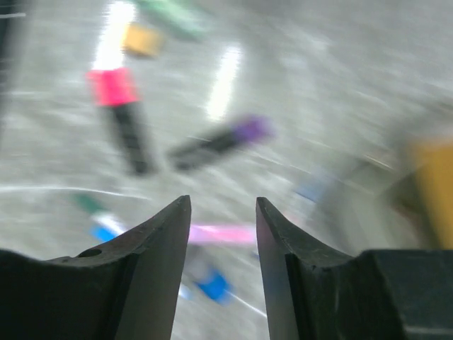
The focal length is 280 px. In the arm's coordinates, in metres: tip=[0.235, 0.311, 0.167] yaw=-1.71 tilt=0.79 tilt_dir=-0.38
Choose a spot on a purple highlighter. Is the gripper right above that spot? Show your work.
Purple highlighter: pixel (250, 129)
Going straight down, the gripper lands at: (194, 168)
Error right in the image ≈ 0.060 m
Error up in the image ≈ 0.043 m
Image right, in the arm's axes = (cos(yaw), sin(yaw)) = (cos(-1.71), sin(-1.71)) = (-0.139, -0.990)
Image up, in the arm's axes = (-sin(yaw), cos(yaw)) = (0.990, -0.139)
Move = error right × image right + error up × image up = 0.060 × (-0.139, -0.990) + 0.043 × (0.990, -0.139) = (0.034, -0.065) m
Target = tip + move = (0.235, 0.311) + (0.034, -0.065) = (0.269, 0.246) m
Distance to move = √(0.034² + (-0.065)²) = 0.073 m
Lined up (within 0.02 m)? 0.073 ≥ 0.02, so no
